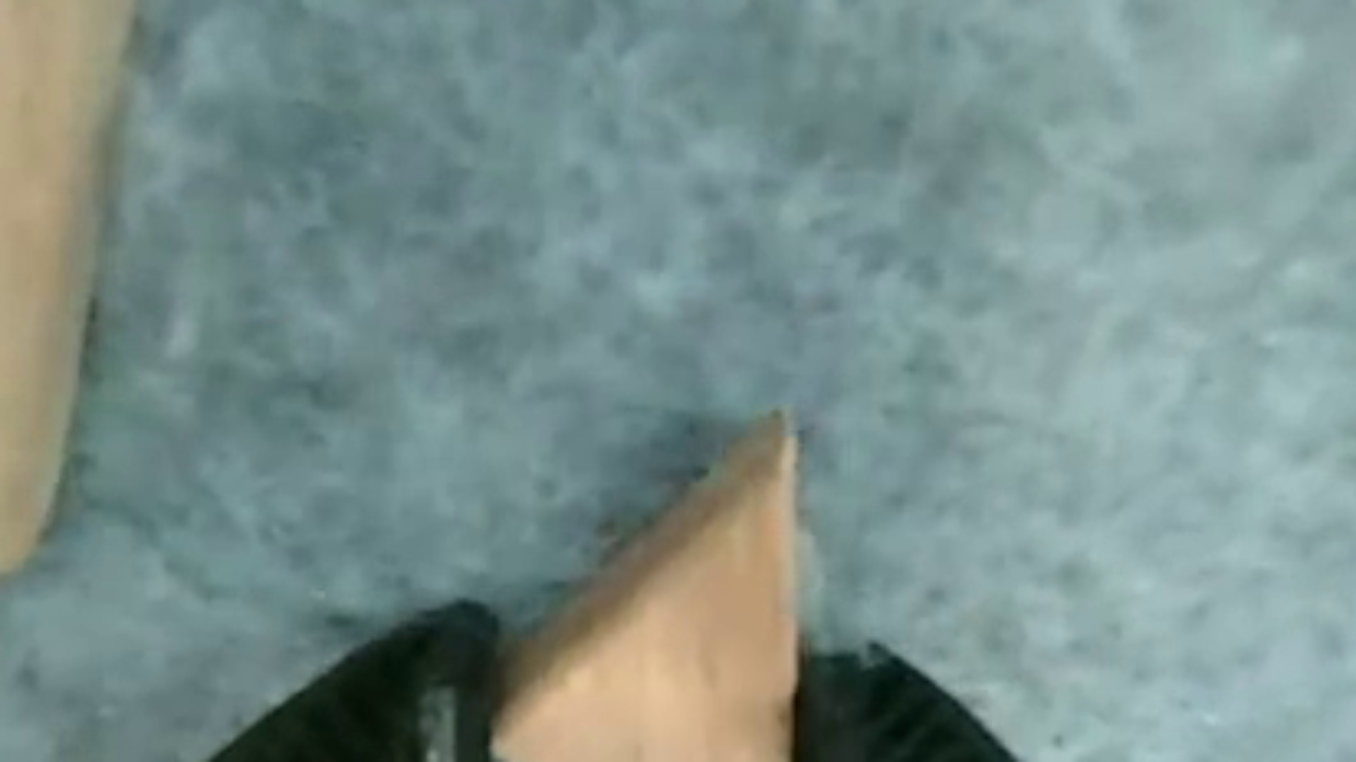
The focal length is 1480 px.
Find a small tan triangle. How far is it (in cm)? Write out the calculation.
Pixel: (684, 642)
Endpoints: (503, 678), (796, 678)
Span in the image = 796 - 503 = 293 px
Actual span ~ 2.1 cm
Distance from the camera = focal length * actual span / span in the image = 1480 * 2.1 / 293 = 10.6 cm
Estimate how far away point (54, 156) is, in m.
0.089
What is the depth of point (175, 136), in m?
0.095
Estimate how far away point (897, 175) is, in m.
0.095
